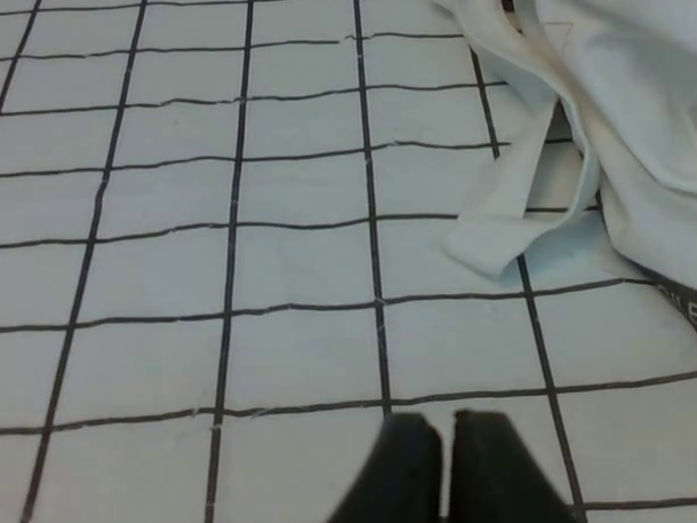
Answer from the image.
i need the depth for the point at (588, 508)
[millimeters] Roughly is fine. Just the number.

267

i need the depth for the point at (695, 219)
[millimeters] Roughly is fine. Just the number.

312

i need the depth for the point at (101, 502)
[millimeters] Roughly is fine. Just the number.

280

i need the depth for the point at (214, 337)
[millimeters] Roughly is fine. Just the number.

321

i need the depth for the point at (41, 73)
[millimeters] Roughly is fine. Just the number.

434

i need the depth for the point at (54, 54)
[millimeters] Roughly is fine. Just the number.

445

